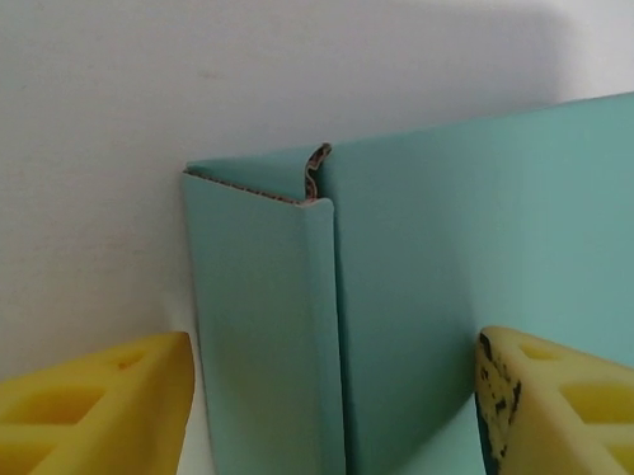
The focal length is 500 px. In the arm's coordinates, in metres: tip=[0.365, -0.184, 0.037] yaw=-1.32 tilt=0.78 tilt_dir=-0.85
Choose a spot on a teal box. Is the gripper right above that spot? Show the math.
Teal box: pixel (356, 262)
Where the gripper would land: (335, 354)
Offset right in the picture ≈ -0.009 m, ignoring height (the point only appears right of the landing spot because of the viewpoint)
Offset up in the picture ≈ 0.024 m
Picture right, in the arm's axes = (cos(yaw), sin(yaw)) = (cos(-1.32), sin(-1.32)) = (0.248, -0.969)
Picture up, in the arm's axes = (-sin(yaw), cos(yaw)) = (0.969, 0.248)
Move = offset right × picture right + offset up × picture up = -0.009 × (0.248, -0.969) + 0.024 × (0.969, 0.248) = (0.021, 0.015) m
Target = tip + move = (0.365, -0.184) + (0.021, 0.015) = (0.386, -0.169) m
Length of the move = √(0.021² + 0.015²) = 0.026 m
Lined up (within 0.02 m)? 0.026 ≥ 0.02, so no
